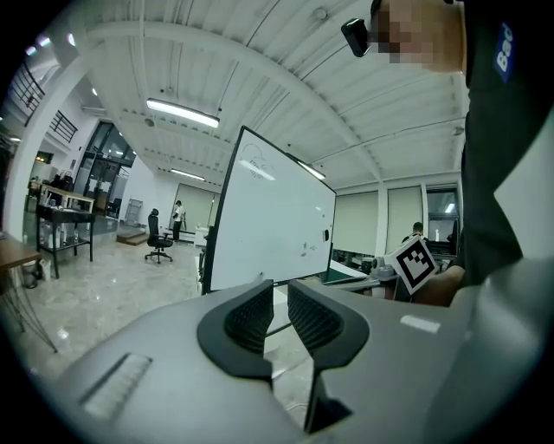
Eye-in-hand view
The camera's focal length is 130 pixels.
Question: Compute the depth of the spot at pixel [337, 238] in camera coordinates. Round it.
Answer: 3.6 m

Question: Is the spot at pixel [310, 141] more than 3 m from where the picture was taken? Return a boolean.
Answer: false

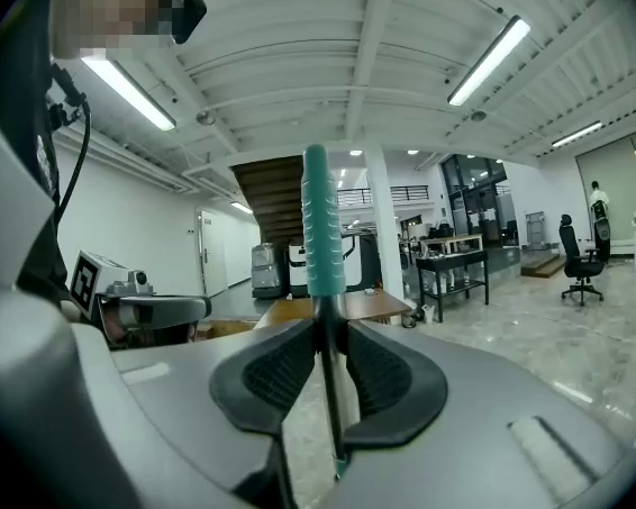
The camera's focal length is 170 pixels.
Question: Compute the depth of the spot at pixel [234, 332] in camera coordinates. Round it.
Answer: 2.3 m

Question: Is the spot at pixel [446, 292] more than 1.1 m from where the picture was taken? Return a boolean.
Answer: true

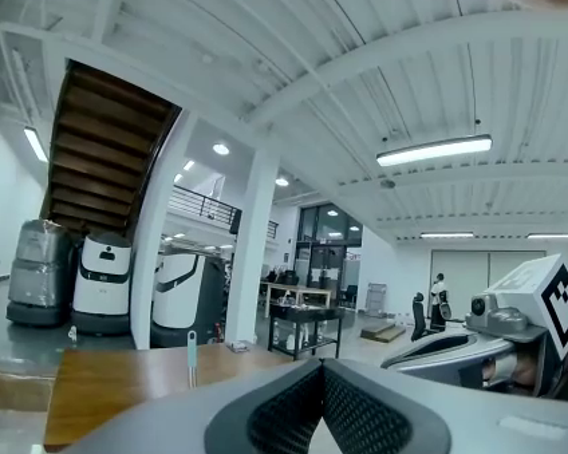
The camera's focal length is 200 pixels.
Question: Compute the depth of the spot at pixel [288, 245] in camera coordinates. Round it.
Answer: 5.8 m

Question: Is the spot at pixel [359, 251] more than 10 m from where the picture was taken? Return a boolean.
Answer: false

